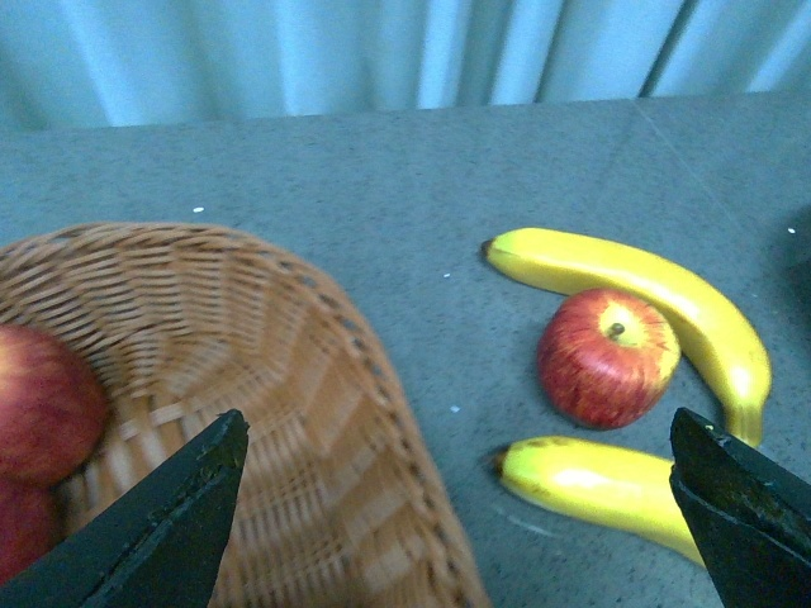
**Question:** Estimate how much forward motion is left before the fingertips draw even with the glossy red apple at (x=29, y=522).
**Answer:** 0.044 m.

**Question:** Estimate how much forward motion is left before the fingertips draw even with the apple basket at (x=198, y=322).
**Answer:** 0.159 m.

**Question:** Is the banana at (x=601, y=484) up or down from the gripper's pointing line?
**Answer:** Down.

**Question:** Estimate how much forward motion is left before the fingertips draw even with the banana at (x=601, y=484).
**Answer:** 0.082 m.

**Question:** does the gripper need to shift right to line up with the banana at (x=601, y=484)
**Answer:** Yes.

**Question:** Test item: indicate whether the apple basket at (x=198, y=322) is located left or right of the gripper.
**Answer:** Left.

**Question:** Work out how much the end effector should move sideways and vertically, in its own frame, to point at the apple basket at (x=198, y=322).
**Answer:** 0.122 m left, then 0.074 m down.

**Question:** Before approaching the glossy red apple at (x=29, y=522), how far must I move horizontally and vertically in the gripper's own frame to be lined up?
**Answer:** 0.148 m left, then 0.091 m down.

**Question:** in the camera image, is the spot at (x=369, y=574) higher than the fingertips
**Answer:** No.

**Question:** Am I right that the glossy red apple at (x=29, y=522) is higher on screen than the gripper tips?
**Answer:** No.

